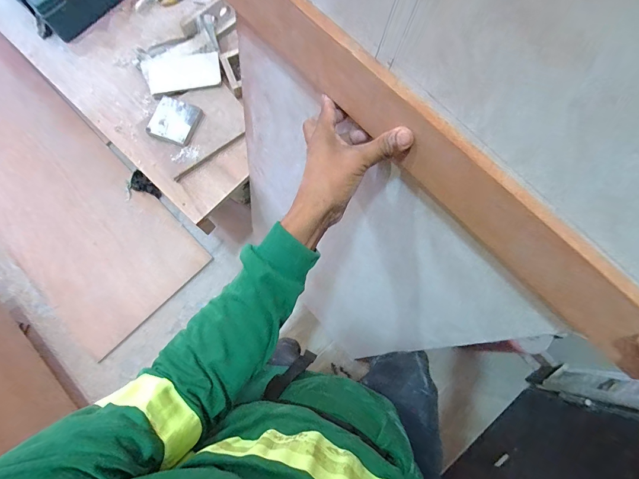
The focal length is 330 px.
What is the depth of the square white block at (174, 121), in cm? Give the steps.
Endpoints: (153, 113), (195, 129)
Physical size ≈ 12.1 cm
Apparent size = √((195 − 153)² + (129 − 113)²) = 45 px
Depth = focal length × physical size / apparent size = 330 × 12.1 / 45 = 88.7 cm
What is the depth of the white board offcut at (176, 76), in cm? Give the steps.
Endpoints: (145, 78), (220, 65)
Physical size ≈ 21.4 cm
Apparent size = √((220 − 145)² + (78 − 65)²) = 76 px
Depth = focal length × physical size / apparent size = 330 × 21.4 / 76 = 92.9 cm
